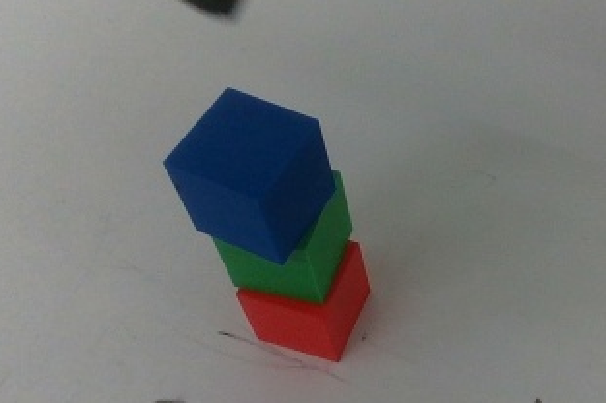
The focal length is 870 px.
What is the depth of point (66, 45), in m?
0.656
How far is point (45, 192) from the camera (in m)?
0.570
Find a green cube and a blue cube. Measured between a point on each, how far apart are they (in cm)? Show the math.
Green cube: at (297, 279), depth ≈ 42.7 cm
Blue cube: at (250, 171), depth ≈ 37.2 cm
Gap across the image ≈ 5.1 cm
Depth gap = 42.7 - 37.2 = 5.5 cm
Distance = √(gap across the image² + depth gap²) = √(5.1² + 5.5²) = 7.5 cm
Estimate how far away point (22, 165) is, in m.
0.586
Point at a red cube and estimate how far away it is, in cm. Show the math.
Position in the image: (306, 326)
Edge pixels: (258, 338), (368, 289)
Apparent size = √((368 - 258)² + (338 - 289)²) = 120 px
Actual size ≈ 6.6 cm
Distance = focal length · actual size / apparent size = 870 · 6.6 / 120 = 47.9 cm
